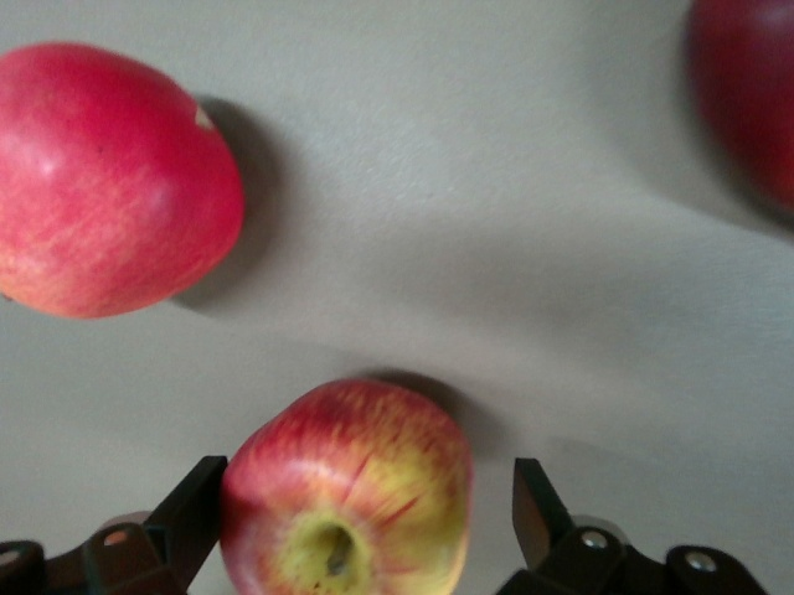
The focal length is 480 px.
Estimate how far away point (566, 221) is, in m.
0.156
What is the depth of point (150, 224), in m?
0.121
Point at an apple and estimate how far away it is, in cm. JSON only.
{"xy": [345, 492], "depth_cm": 11.7}
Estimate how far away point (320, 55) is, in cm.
16.2
